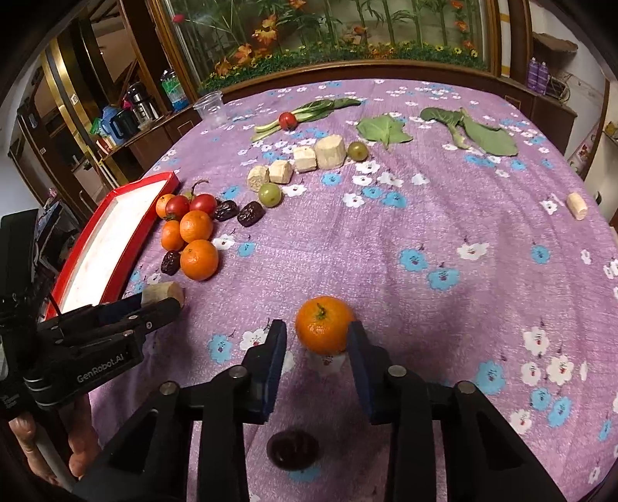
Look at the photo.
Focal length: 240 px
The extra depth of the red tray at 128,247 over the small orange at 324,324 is 94 mm.
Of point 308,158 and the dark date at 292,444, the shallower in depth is the dark date at 292,444.
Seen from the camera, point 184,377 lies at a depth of 148 mm.
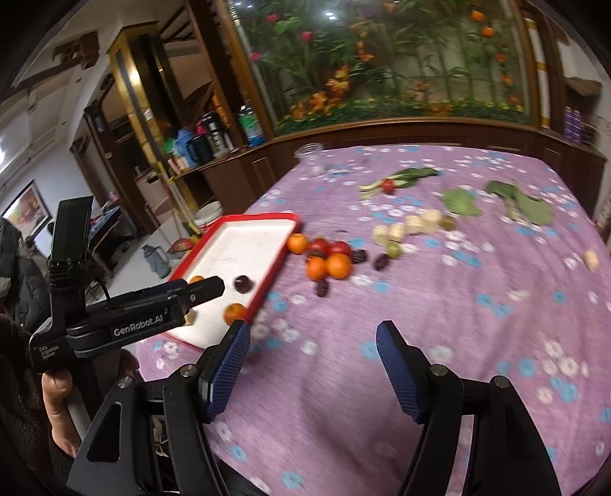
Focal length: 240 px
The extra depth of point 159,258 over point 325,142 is 569 mm.
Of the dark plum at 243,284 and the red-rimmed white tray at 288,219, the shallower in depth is the dark plum.
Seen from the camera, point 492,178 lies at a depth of 419 mm.
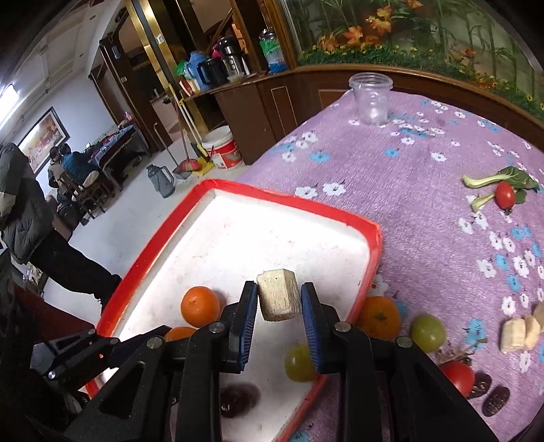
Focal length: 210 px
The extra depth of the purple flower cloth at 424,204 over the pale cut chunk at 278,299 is 69 mm.
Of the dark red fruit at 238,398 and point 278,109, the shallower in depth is the dark red fruit at 238,398.
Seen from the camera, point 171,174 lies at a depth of 2011 mm.
